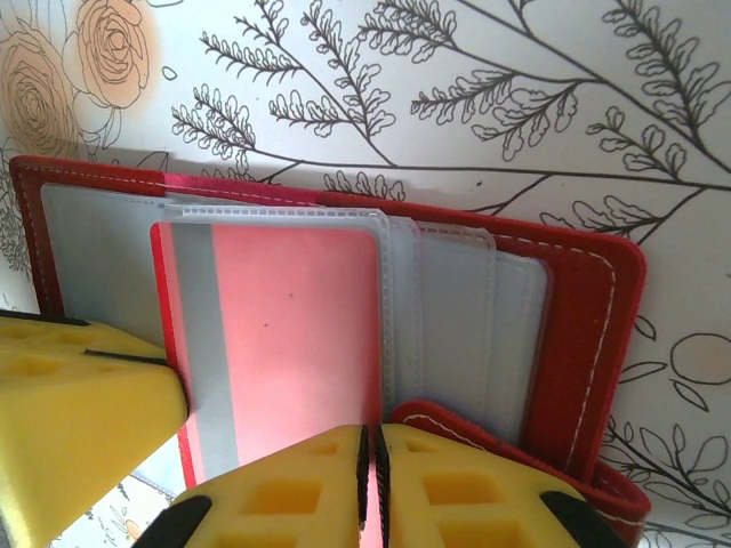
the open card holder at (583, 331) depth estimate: 75 mm.
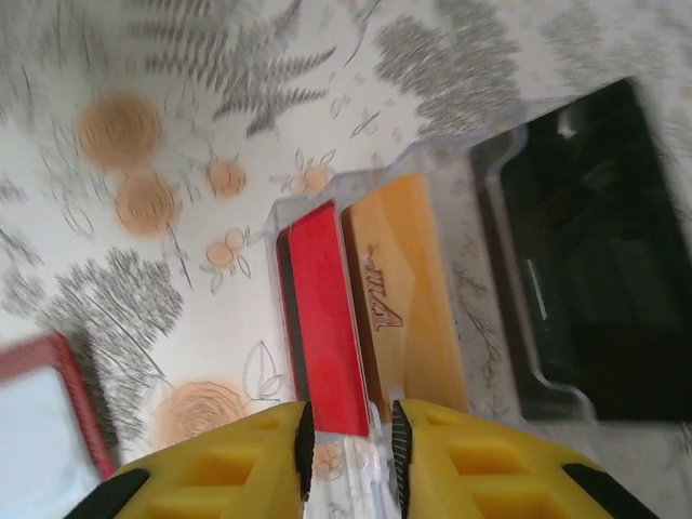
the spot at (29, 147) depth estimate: 198 mm.
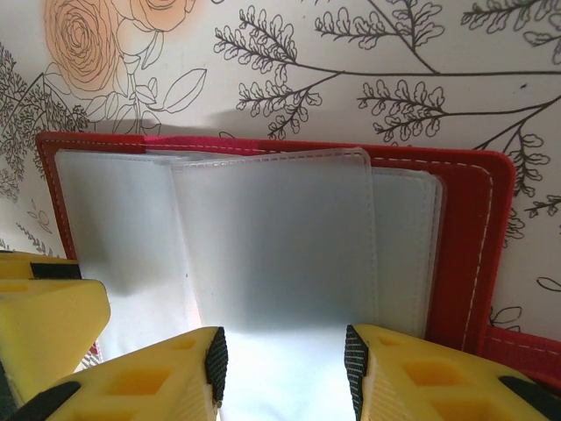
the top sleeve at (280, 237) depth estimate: 90 mm.
